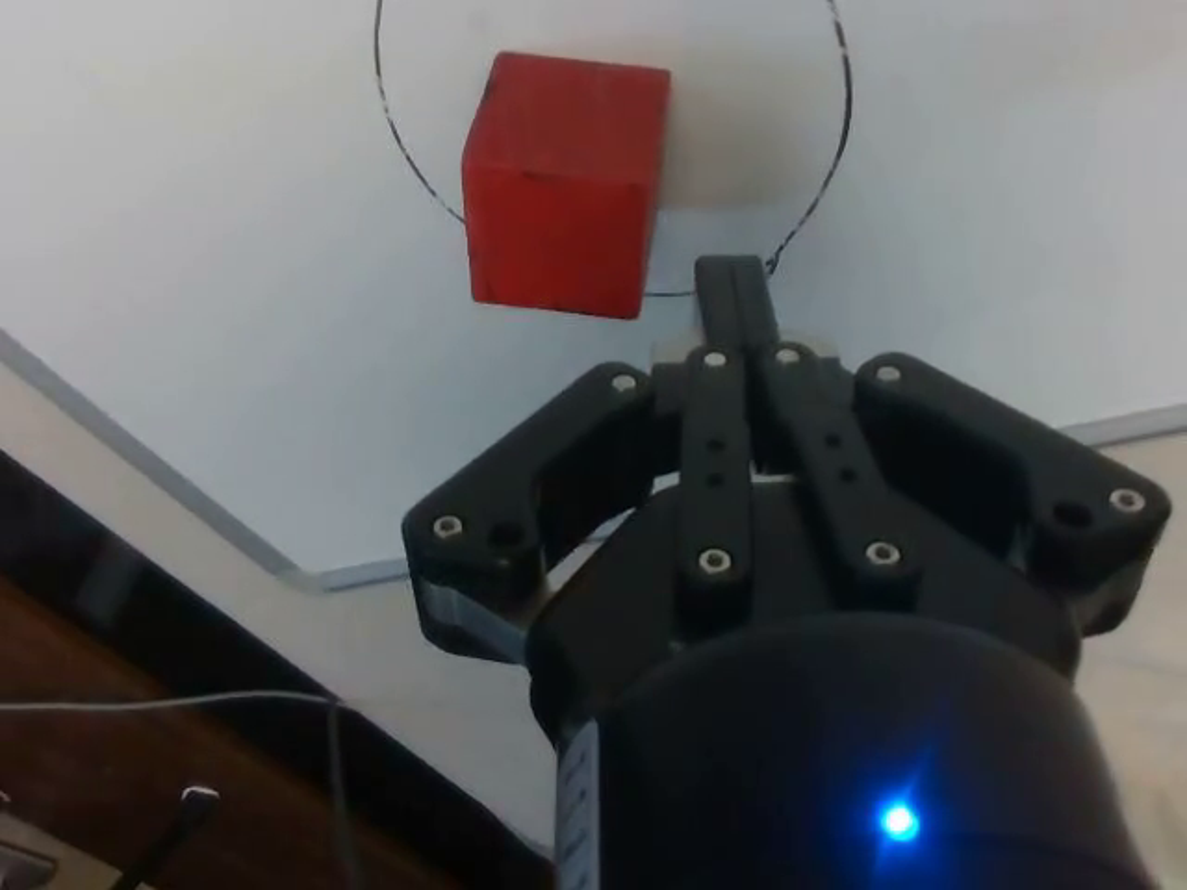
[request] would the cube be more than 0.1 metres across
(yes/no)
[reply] No
